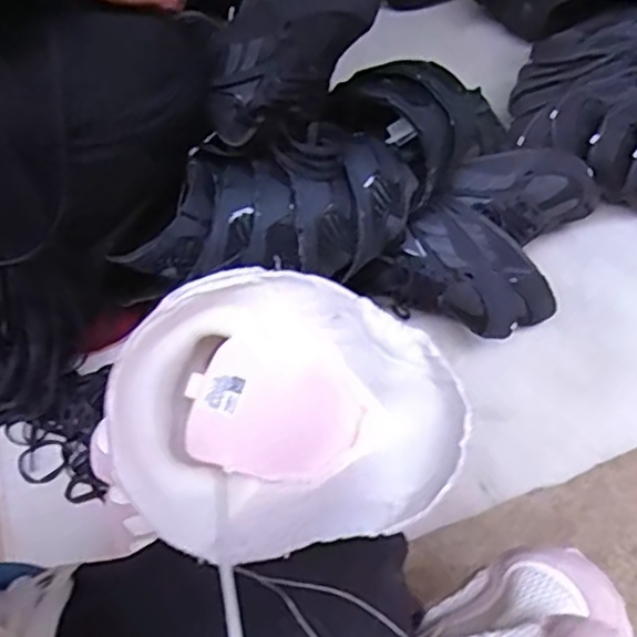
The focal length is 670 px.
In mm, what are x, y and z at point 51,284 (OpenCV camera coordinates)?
(-283, -37, 718)

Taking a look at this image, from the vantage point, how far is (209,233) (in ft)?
2.231

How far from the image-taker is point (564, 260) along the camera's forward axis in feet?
2.974

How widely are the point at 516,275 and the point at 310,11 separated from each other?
37.5cm

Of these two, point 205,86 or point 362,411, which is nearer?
point 362,411

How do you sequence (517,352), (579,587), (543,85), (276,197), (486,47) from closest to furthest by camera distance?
1. (579,587)
2. (276,197)
3. (517,352)
4. (543,85)
5. (486,47)

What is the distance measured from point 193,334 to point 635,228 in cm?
75.8

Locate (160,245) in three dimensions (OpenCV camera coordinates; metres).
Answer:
(-0.160, -0.074, 0.679)

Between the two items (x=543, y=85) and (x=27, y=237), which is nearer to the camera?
(x=27, y=237)

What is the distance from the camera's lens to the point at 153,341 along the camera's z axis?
39.2 centimetres

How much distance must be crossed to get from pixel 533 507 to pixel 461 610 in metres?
0.370

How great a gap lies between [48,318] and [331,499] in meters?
0.511

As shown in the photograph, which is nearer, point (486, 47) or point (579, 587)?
point (579, 587)

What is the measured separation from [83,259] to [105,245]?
2.7cm

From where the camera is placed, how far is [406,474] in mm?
333

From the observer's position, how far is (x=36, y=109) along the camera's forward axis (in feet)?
2.078

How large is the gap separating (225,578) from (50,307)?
0.489 metres

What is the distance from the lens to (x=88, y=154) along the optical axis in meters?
0.655

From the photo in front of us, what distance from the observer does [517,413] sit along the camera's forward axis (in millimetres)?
791

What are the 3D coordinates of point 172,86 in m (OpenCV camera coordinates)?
(-0.137, -0.217, 0.627)

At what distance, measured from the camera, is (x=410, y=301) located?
0.790 metres

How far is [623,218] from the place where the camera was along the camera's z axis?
942mm

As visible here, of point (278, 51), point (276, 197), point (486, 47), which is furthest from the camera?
point (486, 47)
